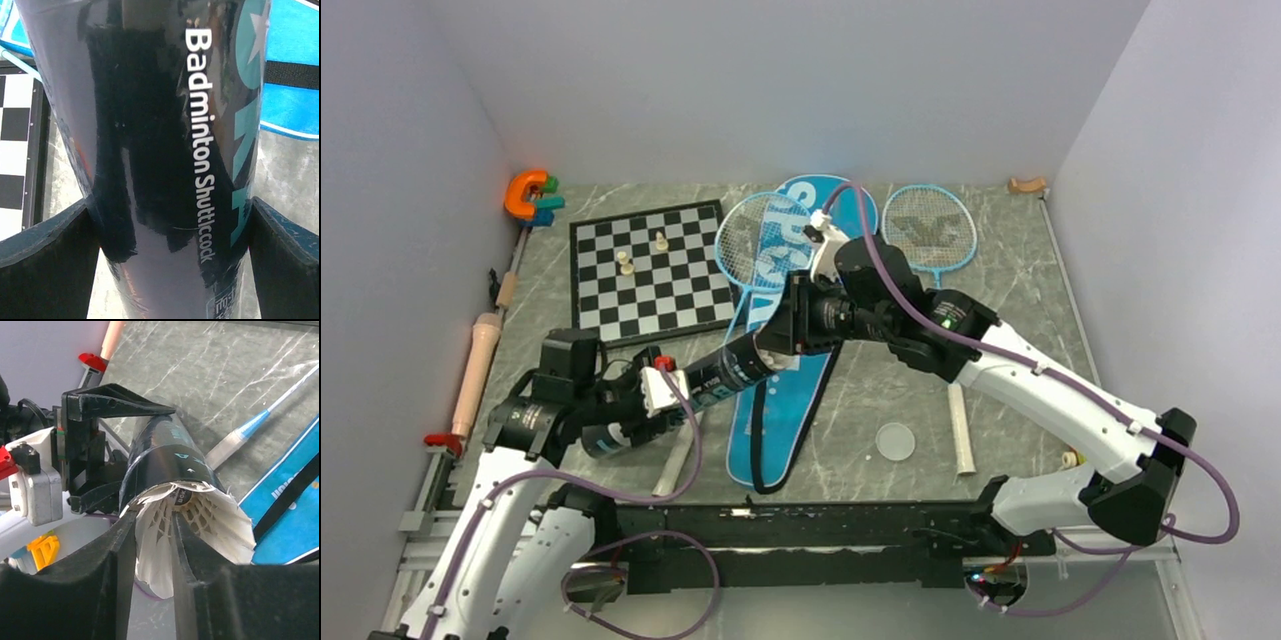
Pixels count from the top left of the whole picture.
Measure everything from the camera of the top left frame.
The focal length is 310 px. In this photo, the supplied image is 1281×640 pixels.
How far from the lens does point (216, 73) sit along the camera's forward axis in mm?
77

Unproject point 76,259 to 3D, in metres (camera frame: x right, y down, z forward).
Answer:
(-0.029, 0.036, 0.113)

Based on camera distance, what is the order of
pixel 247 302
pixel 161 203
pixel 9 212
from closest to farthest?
1. pixel 161 203
2. pixel 247 302
3. pixel 9 212

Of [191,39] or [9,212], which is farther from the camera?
[9,212]

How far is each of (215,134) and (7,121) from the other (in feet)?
1.039

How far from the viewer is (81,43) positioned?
74 mm

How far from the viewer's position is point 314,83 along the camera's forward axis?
24.3 cm

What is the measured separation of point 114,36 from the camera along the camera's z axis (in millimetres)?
71

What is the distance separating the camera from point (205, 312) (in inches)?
5.27

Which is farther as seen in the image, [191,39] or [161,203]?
[161,203]

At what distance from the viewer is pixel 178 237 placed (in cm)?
10.5

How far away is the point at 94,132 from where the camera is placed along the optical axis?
0.290 feet

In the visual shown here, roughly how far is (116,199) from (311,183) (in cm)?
21.3

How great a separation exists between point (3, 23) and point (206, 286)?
1.196ft

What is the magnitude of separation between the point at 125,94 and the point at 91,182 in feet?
0.117

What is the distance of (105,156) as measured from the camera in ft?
0.301

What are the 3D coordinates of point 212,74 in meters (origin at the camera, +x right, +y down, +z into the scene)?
(0.013, -0.021, 0.077)
